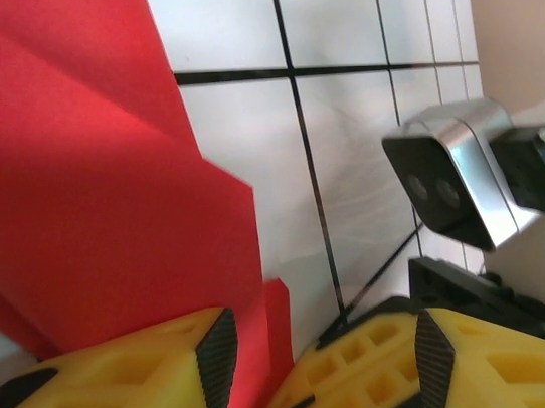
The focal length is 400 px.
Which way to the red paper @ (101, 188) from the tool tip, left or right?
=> left
